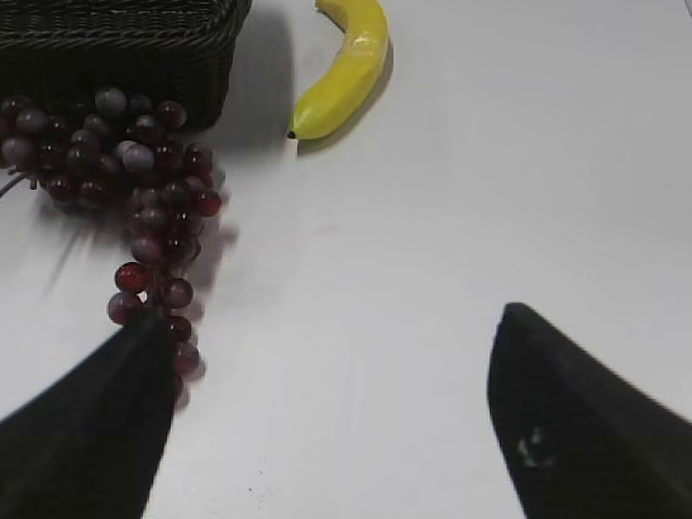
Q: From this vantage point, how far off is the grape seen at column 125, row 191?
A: 0.369 meters
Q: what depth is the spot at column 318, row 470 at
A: 0.325 meters
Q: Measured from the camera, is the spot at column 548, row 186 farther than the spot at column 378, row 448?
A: yes
